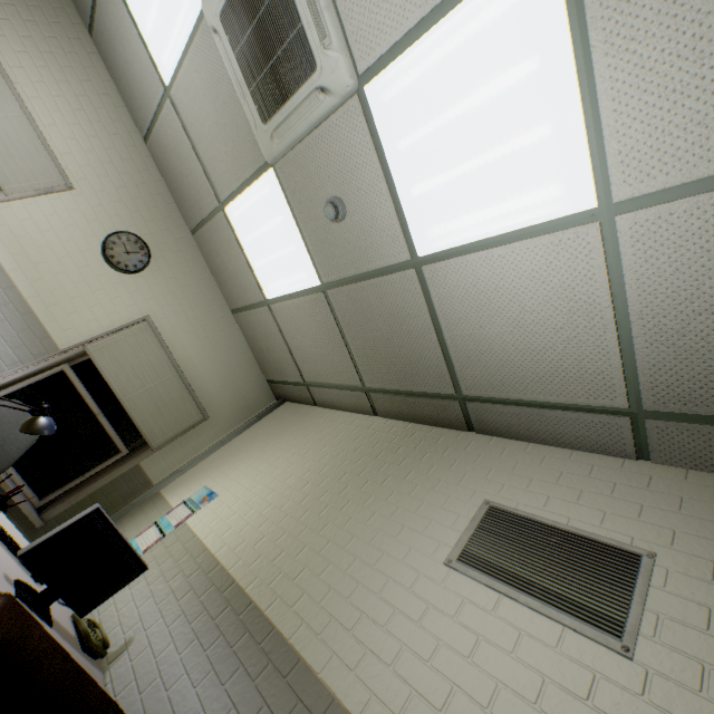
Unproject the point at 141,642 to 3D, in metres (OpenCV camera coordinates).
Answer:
(-1.22, 1.62, 2.03)

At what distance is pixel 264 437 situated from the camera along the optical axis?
153 inches

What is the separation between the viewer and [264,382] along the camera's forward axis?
480 centimetres

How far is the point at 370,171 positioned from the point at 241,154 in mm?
1354

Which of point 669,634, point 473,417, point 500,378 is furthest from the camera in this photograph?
point 473,417

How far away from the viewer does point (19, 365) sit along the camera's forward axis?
323cm

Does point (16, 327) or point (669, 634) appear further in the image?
point (16, 327)

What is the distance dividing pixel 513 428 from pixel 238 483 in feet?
7.79

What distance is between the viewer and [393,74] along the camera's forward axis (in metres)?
1.78

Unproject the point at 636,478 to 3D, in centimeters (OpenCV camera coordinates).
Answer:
(141, 61, 180)

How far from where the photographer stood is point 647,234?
4.65 ft

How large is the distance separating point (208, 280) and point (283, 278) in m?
1.52

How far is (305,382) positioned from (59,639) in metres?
2.71

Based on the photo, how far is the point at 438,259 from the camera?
2.12m

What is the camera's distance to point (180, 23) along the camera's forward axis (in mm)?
2625

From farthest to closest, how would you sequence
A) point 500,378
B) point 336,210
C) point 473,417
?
point 473,417 > point 336,210 > point 500,378

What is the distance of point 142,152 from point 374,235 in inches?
127

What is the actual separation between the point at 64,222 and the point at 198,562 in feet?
11.1

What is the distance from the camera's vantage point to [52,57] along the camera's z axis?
3404 mm

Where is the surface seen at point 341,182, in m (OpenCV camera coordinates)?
(-0.10, -1.13, 2.32)

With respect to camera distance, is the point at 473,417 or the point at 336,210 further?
the point at 473,417

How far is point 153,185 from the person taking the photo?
13.0ft

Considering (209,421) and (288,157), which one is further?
(209,421)
